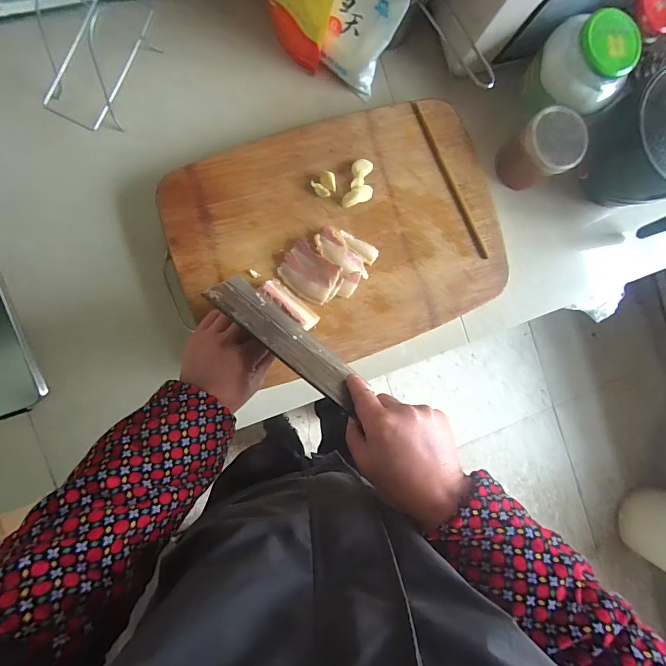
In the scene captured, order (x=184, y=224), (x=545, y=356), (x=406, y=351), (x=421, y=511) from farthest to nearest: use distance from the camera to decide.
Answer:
1. (x=545, y=356)
2. (x=406, y=351)
3. (x=184, y=224)
4. (x=421, y=511)

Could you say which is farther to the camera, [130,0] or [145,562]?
[130,0]

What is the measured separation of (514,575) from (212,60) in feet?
2.165

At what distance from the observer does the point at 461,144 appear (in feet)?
1.787

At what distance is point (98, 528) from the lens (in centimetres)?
29.9

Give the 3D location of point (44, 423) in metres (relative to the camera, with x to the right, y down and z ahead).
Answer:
(-0.356, 0.112, 0.491)

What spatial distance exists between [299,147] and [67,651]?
523 mm

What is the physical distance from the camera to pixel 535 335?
1423mm

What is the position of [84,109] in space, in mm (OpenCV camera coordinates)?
(-306, -276, 486)

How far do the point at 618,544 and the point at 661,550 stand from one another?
0.168m

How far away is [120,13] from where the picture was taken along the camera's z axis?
481 millimetres

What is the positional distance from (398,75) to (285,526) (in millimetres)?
634

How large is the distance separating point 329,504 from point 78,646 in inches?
7.71

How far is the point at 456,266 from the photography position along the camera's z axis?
54.5cm

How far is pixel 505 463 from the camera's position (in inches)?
56.87

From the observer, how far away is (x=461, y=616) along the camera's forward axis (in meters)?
0.230

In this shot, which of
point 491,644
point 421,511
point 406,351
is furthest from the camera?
point 406,351

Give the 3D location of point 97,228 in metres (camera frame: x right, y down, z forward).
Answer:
(-0.300, -0.134, 0.504)

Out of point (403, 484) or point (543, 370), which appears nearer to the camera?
point (403, 484)

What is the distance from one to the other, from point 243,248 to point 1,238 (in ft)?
0.939

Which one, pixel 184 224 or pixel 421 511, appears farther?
pixel 184 224

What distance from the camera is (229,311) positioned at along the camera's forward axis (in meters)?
0.355

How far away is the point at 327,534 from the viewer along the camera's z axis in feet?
1.010
